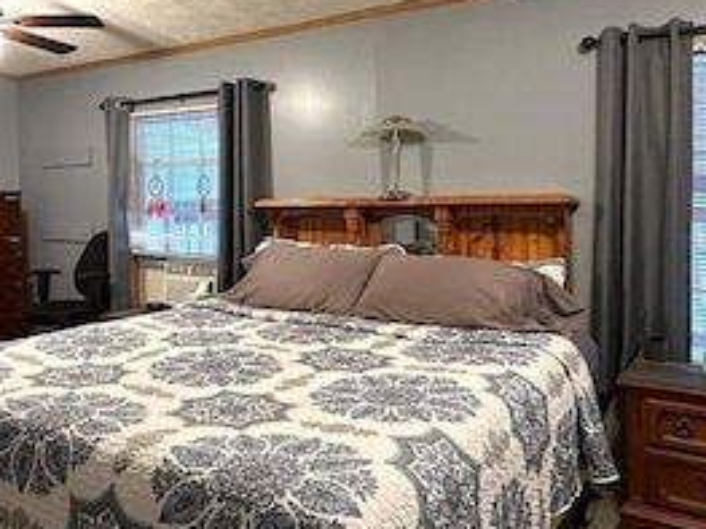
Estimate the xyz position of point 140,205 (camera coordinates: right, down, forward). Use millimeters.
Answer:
(-1532, -441, 4638)

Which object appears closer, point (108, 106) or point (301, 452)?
point (301, 452)

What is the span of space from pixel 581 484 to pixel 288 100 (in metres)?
2.52

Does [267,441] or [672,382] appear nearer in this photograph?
[267,441]

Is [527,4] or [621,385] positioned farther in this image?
[527,4]

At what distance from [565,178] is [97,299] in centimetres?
320

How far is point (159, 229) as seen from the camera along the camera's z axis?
459 cm

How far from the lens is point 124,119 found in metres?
4.48

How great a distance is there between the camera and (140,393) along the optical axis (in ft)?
6.29

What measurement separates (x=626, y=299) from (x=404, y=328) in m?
0.98

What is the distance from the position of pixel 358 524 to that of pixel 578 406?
4.59 ft

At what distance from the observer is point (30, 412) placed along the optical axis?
1717 mm

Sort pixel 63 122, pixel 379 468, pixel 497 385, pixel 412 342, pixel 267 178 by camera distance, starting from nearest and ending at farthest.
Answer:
pixel 379 468
pixel 497 385
pixel 412 342
pixel 267 178
pixel 63 122

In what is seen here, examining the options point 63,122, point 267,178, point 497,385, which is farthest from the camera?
point 63,122

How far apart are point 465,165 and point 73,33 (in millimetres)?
2602

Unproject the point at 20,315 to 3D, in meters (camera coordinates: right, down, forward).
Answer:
(-2.42, 0.35, 4.68)

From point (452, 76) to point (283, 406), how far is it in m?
2.20

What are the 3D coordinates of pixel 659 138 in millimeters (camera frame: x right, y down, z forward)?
(1240, -547, 2925)

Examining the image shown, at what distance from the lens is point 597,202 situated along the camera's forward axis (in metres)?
3.12

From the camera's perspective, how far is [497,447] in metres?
1.83

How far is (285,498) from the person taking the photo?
1.35 metres

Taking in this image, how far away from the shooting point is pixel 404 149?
11.8ft

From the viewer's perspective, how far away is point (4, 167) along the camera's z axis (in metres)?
5.06
